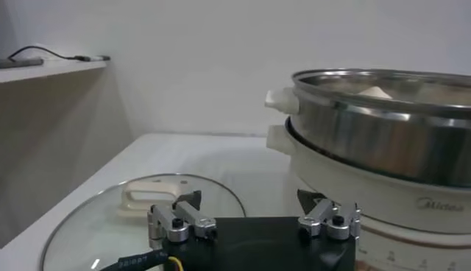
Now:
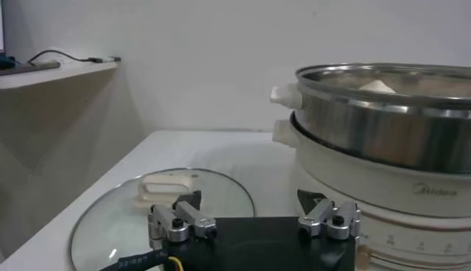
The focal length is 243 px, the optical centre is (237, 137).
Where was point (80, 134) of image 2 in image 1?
[65, 135]
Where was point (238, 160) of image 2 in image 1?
[230, 166]
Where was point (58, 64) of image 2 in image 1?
[41, 61]
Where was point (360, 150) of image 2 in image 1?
[358, 160]
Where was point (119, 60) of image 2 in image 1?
[108, 59]
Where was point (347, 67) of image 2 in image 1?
[345, 72]
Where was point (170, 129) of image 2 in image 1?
[160, 133]
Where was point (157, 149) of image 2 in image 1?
[145, 153]
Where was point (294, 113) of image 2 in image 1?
[289, 118]
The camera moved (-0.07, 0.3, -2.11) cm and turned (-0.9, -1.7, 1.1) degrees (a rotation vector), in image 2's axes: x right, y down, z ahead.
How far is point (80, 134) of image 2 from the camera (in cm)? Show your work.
Same point in image 1: (65, 135)
Lens distortion: small
Without the rotation = (65, 135) rotated by (0.9, 1.7, -1.1) degrees = (76, 134)
Parallax in x = 76 − 80 = -4 px, too small to triangulate
Depth ≈ 80.4 cm
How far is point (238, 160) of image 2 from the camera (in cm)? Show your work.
Same point in image 1: (230, 166)
Lens distortion: small
Without the rotation = (230, 166) rotated by (0.9, 1.7, -1.1) degrees = (238, 162)
Parallax in y = 162 − 160 = 2 px, too small to triangulate
Depth ≈ 57.3 cm
